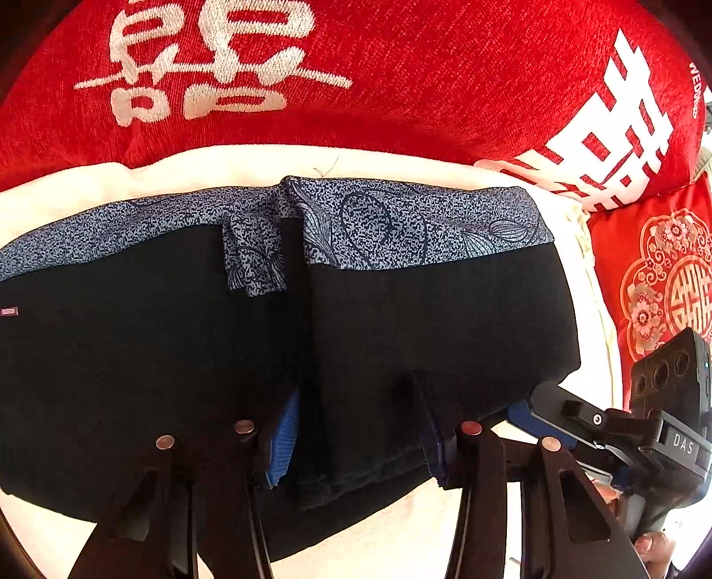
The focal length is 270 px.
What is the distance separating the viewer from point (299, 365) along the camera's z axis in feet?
0.388

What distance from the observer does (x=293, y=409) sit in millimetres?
89

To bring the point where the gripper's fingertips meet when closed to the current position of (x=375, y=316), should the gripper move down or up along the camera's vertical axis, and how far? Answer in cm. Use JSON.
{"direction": "up", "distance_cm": 2.9}

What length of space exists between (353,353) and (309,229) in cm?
5.9

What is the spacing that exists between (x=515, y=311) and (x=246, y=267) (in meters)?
0.161

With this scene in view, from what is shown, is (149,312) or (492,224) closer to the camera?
(149,312)

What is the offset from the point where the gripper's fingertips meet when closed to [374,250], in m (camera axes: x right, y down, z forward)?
(0.009, -0.060, 0.002)

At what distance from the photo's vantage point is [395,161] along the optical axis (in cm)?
19.4

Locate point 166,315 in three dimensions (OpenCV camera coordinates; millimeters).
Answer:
(-93, 6, 112)

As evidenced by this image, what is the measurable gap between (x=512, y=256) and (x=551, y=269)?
49 millimetres

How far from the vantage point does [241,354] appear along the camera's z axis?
0.119 meters

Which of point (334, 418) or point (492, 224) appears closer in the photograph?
point (334, 418)

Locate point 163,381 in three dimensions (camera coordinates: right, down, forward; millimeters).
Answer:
(-93, 38, 105)

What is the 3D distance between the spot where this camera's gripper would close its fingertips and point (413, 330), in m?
0.035

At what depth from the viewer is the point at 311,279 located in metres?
0.116

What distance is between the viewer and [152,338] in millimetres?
107

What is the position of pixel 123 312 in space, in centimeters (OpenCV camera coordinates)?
(-11.9, 0.5, 10.4)

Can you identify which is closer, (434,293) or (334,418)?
(334,418)

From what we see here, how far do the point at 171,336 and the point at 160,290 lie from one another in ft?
0.079

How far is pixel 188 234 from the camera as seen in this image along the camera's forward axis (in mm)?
121

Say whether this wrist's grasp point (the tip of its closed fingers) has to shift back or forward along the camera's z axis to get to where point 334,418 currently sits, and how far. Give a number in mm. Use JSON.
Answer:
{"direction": "back", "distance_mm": 28}

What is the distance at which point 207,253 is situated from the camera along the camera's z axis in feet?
0.407

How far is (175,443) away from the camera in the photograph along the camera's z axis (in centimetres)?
6.3

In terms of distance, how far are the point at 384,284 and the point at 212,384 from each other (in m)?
0.095

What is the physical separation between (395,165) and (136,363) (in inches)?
8.49
